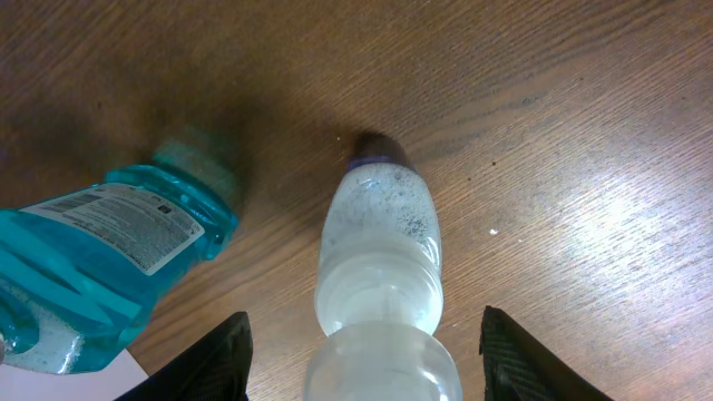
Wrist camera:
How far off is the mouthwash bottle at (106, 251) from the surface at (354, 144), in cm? approximately 14.0 centimeters
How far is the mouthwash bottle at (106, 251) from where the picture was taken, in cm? approximately 14.2 centimeters
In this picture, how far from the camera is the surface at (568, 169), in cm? approximately 22.4 centimeters
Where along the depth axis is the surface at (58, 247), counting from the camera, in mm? approximately 131 millimeters
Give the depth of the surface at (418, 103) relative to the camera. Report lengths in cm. approximately 21.7 centimeters
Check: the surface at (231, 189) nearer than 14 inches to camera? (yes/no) yes
